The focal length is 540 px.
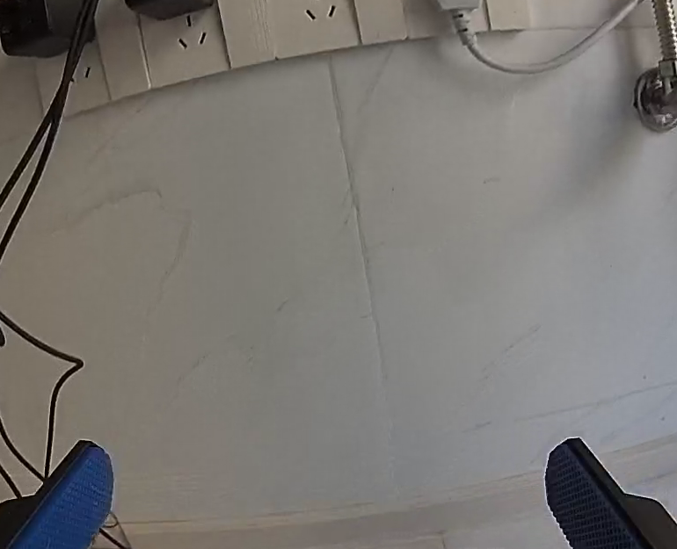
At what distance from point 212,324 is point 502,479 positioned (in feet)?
0.919

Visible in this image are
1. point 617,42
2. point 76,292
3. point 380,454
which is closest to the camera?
point 617,42

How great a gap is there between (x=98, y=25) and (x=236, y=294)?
0.217 metres

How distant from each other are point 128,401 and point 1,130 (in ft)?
0.790

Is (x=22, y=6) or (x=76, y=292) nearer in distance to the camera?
(x=22, y=6)

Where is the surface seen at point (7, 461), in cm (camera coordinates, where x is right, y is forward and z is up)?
(-32.6, 43.6, -18.2)

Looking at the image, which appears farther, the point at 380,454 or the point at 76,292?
the point at 380,454

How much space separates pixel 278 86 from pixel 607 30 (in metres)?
0.226

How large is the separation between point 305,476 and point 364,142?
0.273m

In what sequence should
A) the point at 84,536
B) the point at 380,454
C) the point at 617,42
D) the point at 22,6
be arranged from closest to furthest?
the point at 84,536 → the point at 22,6 → the point at 617,42 → the point at 380,454

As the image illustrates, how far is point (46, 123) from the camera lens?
0.208 metres

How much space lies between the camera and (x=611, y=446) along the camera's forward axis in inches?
16.78

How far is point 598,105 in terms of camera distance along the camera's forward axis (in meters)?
0.338

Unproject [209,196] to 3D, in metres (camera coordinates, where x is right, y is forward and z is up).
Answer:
(-0.088, 0.360, 0.054)

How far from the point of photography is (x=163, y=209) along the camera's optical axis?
0.363 meters

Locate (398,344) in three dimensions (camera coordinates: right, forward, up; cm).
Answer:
(4.4, 39.4, -5.2)

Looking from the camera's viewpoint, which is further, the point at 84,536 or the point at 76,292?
the point at 76,292

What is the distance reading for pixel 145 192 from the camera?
1.178 ft

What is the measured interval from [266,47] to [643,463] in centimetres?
46.7

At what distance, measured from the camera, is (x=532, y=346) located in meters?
0.395

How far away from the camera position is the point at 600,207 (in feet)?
1.185

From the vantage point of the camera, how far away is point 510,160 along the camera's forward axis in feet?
1.154

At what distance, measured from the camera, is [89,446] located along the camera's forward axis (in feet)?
0.322
